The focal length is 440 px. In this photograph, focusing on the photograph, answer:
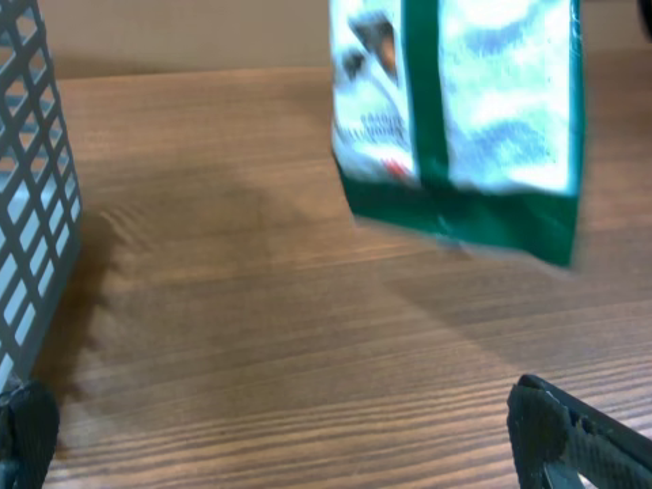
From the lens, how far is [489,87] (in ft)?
0.67

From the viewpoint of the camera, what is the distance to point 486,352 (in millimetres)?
340

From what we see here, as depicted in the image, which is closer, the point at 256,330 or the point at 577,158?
the point at 577,158

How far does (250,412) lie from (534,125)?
230mm

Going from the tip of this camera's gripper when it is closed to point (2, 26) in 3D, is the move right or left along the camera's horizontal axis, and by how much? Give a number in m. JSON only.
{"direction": "left", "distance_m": 0.151}

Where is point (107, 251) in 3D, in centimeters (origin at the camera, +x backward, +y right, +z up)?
(-36.2, -18.7, -0.6)

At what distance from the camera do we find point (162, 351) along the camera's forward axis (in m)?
0.31

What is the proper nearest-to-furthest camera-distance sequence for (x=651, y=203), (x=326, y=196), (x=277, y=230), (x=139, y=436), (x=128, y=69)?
(x=139, y=436)
(x=277, y=230)
(x=326, y=196)
(x=651, y=203)
(x=128, y=69)

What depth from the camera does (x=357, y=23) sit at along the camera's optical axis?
21.9 centimetres

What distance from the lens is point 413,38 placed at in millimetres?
209

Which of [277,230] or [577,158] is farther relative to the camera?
[277,230]

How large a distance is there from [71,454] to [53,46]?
516 millimetres

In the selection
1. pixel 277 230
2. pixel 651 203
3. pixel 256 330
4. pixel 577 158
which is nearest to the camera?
pixel 577 158

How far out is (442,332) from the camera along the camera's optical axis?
348 millimetres

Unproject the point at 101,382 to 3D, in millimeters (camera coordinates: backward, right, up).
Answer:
(-284, -152, -93)

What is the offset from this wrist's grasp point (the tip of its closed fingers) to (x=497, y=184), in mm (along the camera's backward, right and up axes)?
(-120, 90, 62)

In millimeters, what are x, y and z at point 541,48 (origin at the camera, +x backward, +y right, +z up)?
(-191, 89, 82)

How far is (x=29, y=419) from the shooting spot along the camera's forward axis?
0.255 feet

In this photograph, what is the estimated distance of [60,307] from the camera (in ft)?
1.05

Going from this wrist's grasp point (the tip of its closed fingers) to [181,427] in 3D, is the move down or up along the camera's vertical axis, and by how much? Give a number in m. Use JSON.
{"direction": "down", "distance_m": 0.082}

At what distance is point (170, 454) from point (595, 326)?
0.33 m

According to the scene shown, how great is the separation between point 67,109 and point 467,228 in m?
0.50

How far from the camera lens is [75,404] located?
0.891 ft

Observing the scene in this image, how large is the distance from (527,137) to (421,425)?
191mm

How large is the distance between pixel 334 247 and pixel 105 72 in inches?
16.94

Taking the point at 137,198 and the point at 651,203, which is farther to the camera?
the point at 651,203

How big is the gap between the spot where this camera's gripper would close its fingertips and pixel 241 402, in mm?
211
